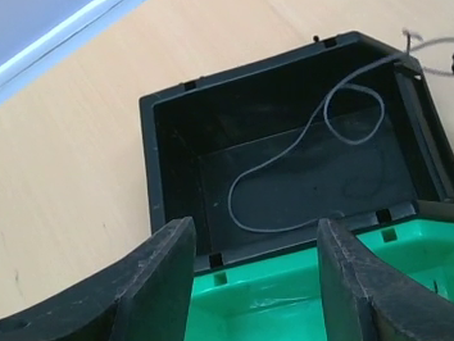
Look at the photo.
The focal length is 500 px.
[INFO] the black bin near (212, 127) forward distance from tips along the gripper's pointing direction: 16.0 cm
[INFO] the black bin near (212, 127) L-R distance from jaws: left: 3.6 cm
